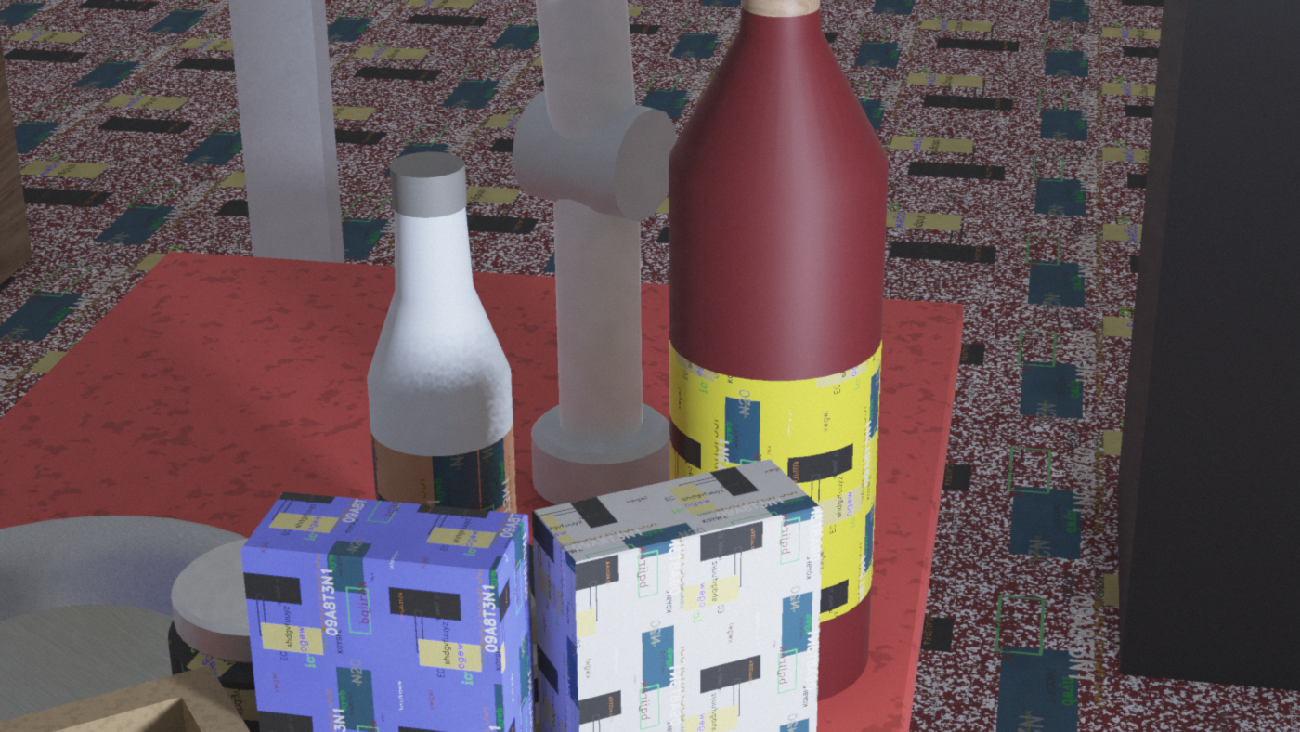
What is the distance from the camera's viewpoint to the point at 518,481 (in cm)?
110.9

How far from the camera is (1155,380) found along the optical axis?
6.198 ft

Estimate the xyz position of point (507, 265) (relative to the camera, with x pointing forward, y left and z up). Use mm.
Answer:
(2930, 193, 136)

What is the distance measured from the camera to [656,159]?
3.343 feet

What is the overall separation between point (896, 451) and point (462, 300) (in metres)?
0.34

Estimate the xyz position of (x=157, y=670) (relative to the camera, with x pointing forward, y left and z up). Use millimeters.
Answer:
(948, 216, -133)

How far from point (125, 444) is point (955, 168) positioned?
225.2cm

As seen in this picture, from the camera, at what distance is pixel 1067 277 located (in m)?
2.88

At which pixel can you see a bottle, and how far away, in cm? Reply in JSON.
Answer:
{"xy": [784, 295], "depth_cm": 84.3}

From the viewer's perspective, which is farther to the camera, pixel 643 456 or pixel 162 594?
pixel 643 456

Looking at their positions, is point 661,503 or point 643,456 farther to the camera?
point 643,456

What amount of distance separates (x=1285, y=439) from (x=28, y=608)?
1230 mm

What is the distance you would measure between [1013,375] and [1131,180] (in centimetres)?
71.2

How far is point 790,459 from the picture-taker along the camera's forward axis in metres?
0.87

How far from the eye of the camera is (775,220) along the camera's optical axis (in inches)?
32.65

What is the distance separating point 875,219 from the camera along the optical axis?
2.793 feet

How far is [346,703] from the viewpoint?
69.7 centimetres

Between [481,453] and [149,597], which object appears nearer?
[481,453]
